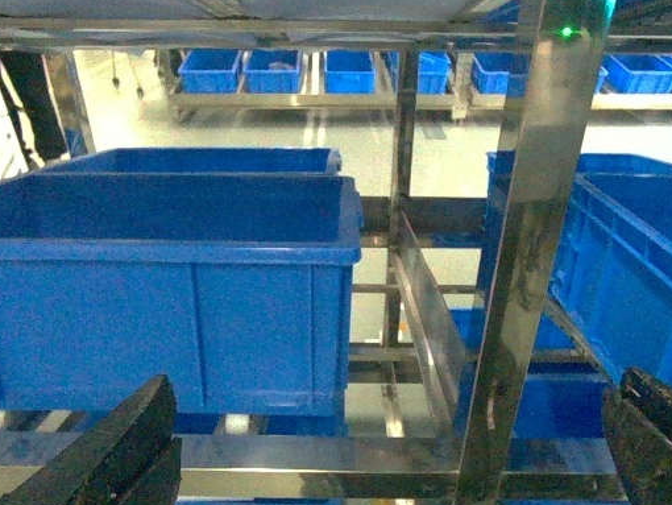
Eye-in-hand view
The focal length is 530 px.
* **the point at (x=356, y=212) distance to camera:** 21.7 inches
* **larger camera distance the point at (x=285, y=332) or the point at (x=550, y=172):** The point at (x=285, y=332)
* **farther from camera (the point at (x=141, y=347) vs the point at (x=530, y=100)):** The point at (x=141, y=347)
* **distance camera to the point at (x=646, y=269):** 19.3 inches
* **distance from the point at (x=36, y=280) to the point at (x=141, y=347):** 4.1 inches
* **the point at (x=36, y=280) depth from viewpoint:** 18.0 inches
